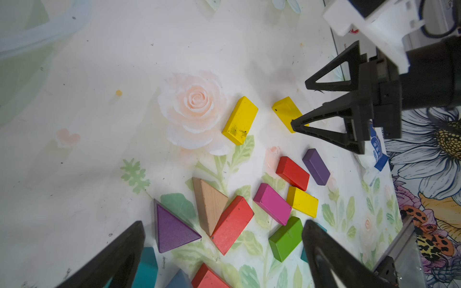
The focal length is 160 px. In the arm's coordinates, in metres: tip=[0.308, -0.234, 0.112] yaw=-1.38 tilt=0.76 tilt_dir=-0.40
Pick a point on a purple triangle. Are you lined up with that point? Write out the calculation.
Purple triangle: pixel (172, 229)
Going straight down, the gripper lands at: (183, 197)
Error right in the picture ≈ -0.017 m
Error up in the picture ≈ -0.021 m
Picture right, in the arm's axes = (cos(yaw), sin(yaw)) = (cos(-1.38), sin(-1.38)) = (0.190, -0.982)
Picture up, in the arm's axes = (-sin(yaw), cos(yaw)) = (0.982, 0.190)
Move = error right × picture right + error up × picture up = -0.017 × (0.190, -0.982) + (-0.021) × (0.982, 0.190) = (-0.024, 0.013) m
Target = tip + move = (0.308, -0.234) + (-0.024, 0.013) = (0.284, -0.221) m
Distance to move = √((-0.024)² + 0.013²) = 0.027 m
Lined up (within 0.02 m)? 0.027 ≥ 0.02, so no
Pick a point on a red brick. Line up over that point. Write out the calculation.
Red brick: pixel (232, 224)
Going straight down, the gripper lands at: (183, 197)
Error right in the picture ≈ 0.057 m
Error up in the picture ≈ -0.032 m
Picture right, in the arm's axes = (cos(yaw), sin(yaw)) = (cos(-1.38), sin(-1.38)) = (0.190, -0.982)
Picture up, in the arm's axes = (-sin(yaw), cos(yaw)) = (0.982, 0.190)
Move = error right × picture right + error up × picture up = 0.057 × (0.190, -0.982) + (-0.032) × (0.982, 0.190) = (-0.021, -0.062) m
Target = tip + move = (0.308, -0.234) + (-0.021, -0.062) = (0.287, -0.296) m
Distance to move = √((-0.021)² + (-0.062)²) = 0.065 m
Already lined up (within 0.02 m)? 0.065 ≥ 0.02, so no
